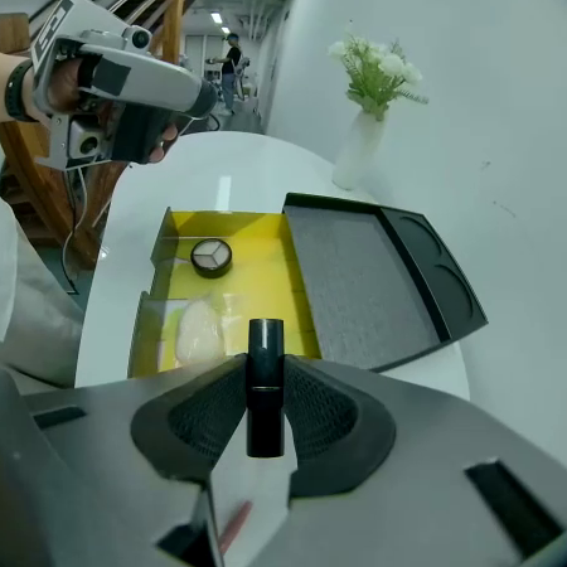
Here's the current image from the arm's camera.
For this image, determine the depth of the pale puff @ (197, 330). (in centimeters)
14.3 centimeters.
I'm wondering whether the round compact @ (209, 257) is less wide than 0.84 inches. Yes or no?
No.
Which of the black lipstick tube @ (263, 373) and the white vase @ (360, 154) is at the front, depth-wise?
The black lipstick tube.
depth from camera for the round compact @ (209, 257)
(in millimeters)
216 millimeters.
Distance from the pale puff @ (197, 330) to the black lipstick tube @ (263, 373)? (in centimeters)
6.7 centimeters.
